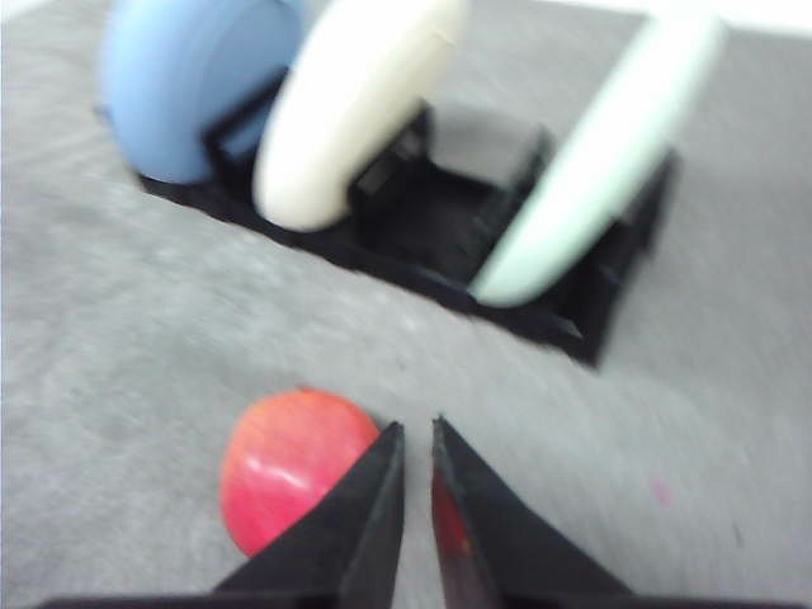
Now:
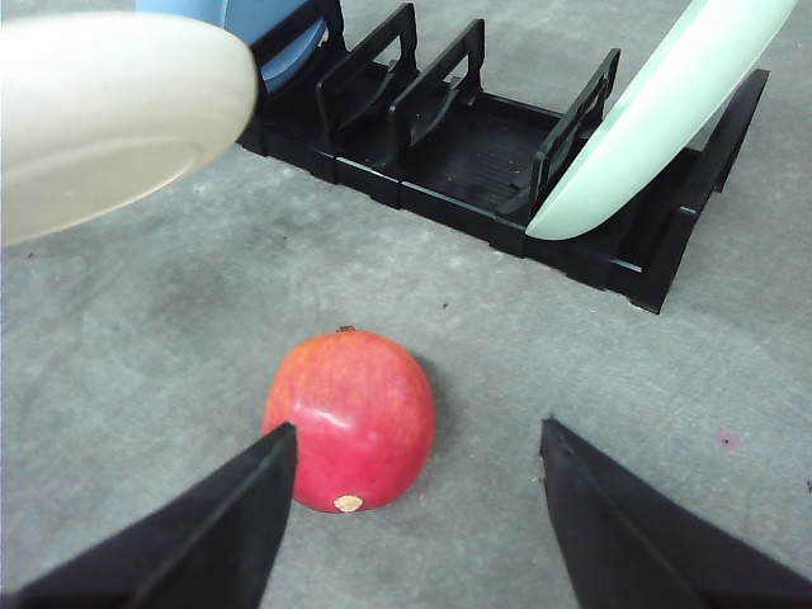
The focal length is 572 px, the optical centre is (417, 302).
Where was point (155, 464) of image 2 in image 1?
[111, 529]
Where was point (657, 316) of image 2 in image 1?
[598, 375]
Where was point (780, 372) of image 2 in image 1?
[709, 427]
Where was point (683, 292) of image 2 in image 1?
[620, 353]
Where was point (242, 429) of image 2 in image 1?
[201, 491]
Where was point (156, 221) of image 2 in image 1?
[120, 284]
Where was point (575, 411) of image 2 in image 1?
[523, 470]
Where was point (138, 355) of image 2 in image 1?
[98, 418]
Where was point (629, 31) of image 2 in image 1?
[570, 113]
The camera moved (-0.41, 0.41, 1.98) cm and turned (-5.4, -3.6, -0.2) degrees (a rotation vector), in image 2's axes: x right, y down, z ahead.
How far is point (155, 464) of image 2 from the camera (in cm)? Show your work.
In image 1: (111, 529)
Lens distortion: small
Corrected for the turn = (111, 529) rotated by (5.4, 3.6, 0.2) degrees = (164, 462)
Parallax in x = 164 - 155 = 9 px, too small to triangulate
Estimated depth: about 30.3 cm
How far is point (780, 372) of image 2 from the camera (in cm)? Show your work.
In image 1: (709, 427)
Lens distortion: small
Corrected for the turn = (709, 427) rotated by (5.4, 3.6, 0.2) degrees = (750, 376)
Parallax in x = 750 - 780 = -30 px
Pixels from centre = 750 - 417 = 333 px
Depth = (focal length * move right - pixels from centre * move ahead) / parallax = (572 * (-0.41) - 333 * 1.98) / (-30) = (-234.52 - 659.34) / (-30) = -893.86 / (-30) = 29.8 cm
